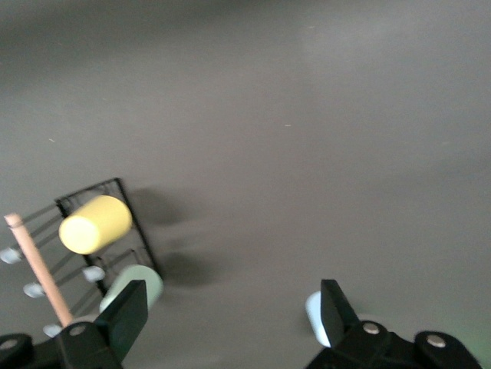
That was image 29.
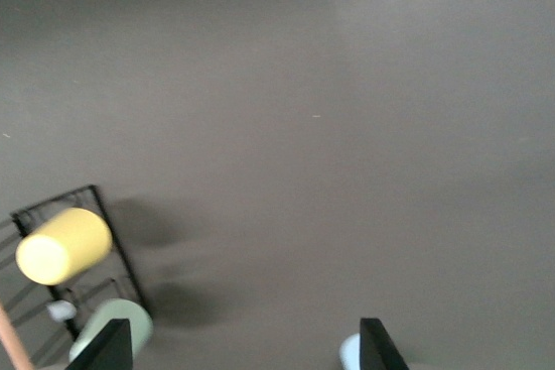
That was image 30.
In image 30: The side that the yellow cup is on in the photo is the left.
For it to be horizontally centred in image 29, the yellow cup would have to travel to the right.
